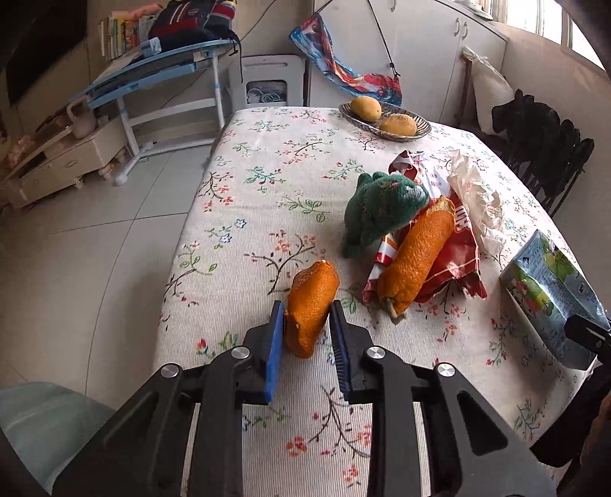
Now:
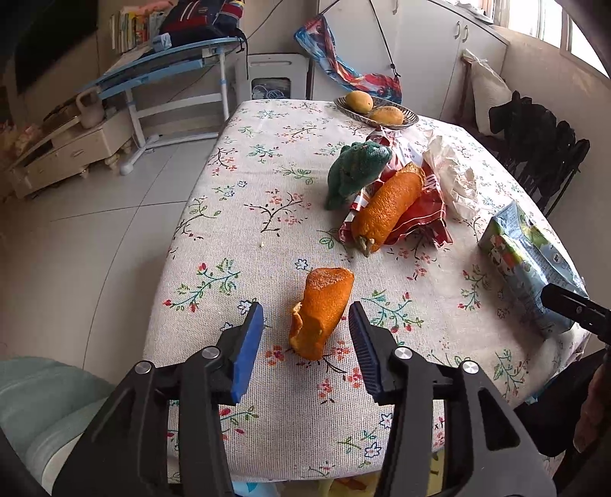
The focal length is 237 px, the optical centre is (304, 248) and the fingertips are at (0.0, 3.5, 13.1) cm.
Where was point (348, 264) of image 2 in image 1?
[374, 332]
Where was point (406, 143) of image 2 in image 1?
[432, 168]
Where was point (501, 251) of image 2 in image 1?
[523, 295]
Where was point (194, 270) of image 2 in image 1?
[192, 348]
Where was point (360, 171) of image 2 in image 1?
[389, 218]
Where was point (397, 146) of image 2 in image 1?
[423, 173]
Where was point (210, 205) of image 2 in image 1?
[203, 256]
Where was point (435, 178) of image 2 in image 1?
[465, 212]
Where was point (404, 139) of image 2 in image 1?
[429, 162]
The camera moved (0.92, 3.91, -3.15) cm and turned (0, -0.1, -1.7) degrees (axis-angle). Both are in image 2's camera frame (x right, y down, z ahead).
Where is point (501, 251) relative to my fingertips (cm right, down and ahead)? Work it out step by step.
Match in image 1: (523, 295)
Lens distortion: too large to triangulate
Depth by eye ≈ 14.7 cm
Right of the camera ≈ 16.7 cm
Down from the camera ≈ 0.3 cm
From the fingertips = (right, down, depth) - fingertips = (16.7, 0.3, 14.7) - (0.0, 3.5, 13.1) = (16.7, -3.2, 1.6) cm
Between the fingers? no
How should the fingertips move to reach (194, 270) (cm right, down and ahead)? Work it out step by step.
Match in image 1: (192, 348)
Lens distortion: too large to triangulate
Depth by eye ≈ 14.6 cm
Right of the camera ≈ -7.4 cm
Down from the camera ≈ 1.5 cm
From the fingertips = (right, down, depth) - fingertips = (-7.4, 1.5, 14.6) - (0.0, 3.5, 13.1) = (-7.4, -2.0, 1.5) cm
Between the fingers? no
